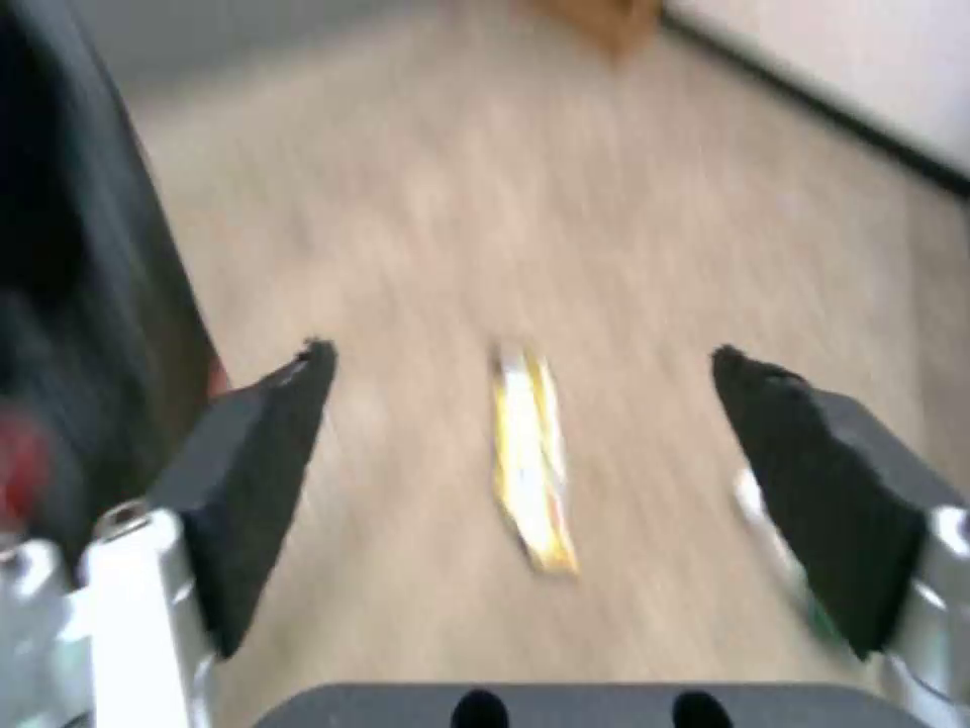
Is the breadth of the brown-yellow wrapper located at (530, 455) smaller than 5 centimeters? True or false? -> False
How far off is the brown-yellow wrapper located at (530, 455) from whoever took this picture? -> Close to 0.546 meters.
